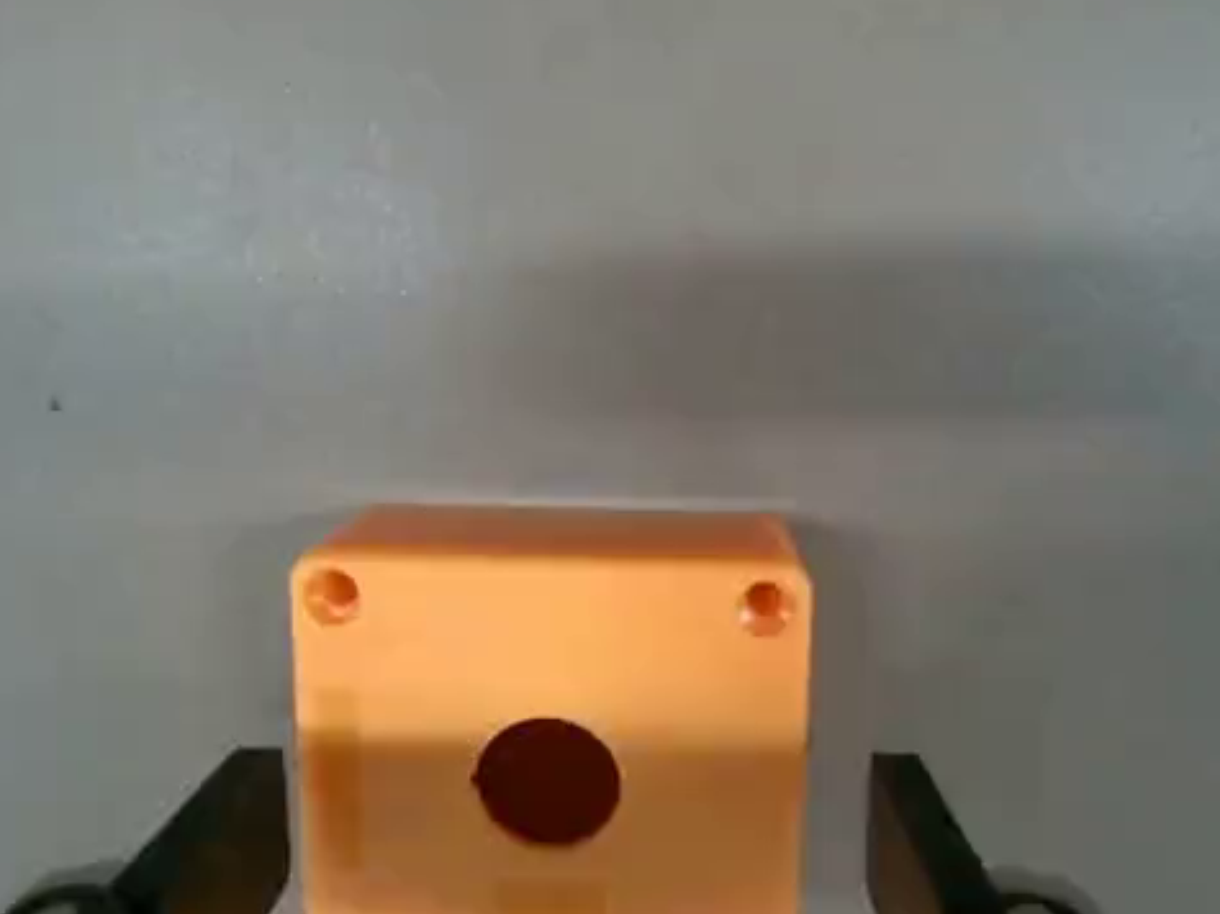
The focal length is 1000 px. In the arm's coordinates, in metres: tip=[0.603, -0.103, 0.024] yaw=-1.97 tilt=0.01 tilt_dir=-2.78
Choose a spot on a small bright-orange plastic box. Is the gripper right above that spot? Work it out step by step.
Small bright-orange plastic box: pixel (684, 845)
Spot straight below the gripper: (583, 768)
Error right in the picture: about 0.016 m
Error up in the picture: about -0.010 m
Picture right, in the arm's axes = (cos(yaw), sin(yaw)) = (cos(-1.97), sin(-1.97)) = (-0.389, -0.921)
Picture up, in the arm's axes = (-sin(yaw), cos(yaw)) = (0.921, -0.389)
Move = error right * picture right + error up * picture up = 0.016 * (-0.389, -0.921) + (-0.010) * (0.921, -0.389) = (-0.015, -0.011) m
New position = tip + move = (0.603, -0.103) + (-0.015, -0.011) = (0.588, -0.114) m
Distance to move = sqrt((-0.015)^2 + (-0.011)^2) = 0.019 m
Lined up (within 0.02 m)? 0.019 < 0.02, so yes
